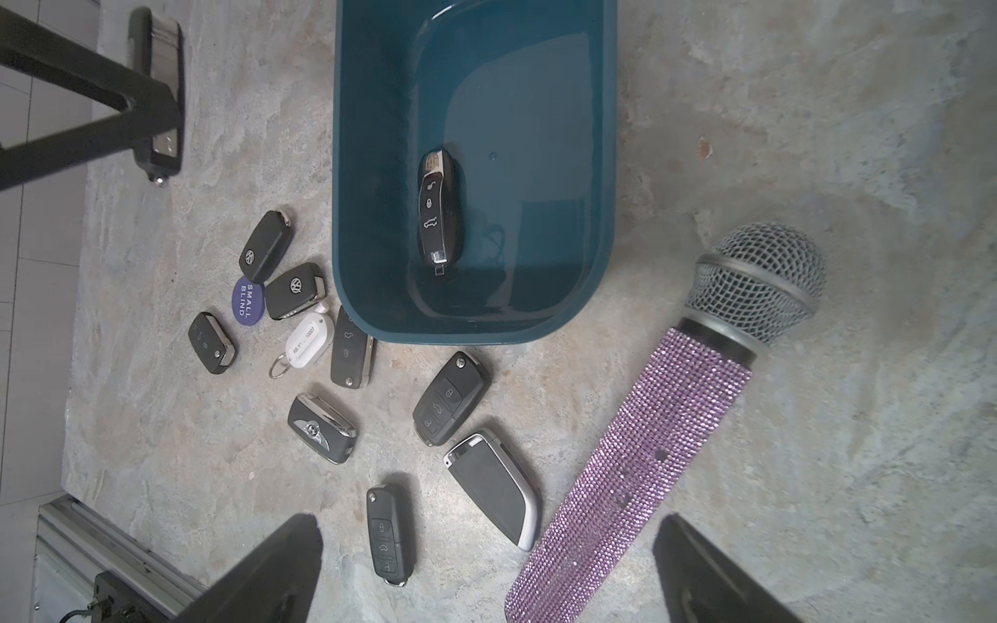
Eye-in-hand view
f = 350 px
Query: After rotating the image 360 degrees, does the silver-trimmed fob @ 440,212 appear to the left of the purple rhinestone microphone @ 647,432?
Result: yes
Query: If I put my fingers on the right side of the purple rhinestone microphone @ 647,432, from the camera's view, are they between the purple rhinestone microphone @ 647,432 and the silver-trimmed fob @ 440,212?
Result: no
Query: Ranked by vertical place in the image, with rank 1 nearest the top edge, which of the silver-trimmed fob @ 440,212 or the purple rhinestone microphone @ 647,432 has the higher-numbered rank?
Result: the purple rhinestone microphone
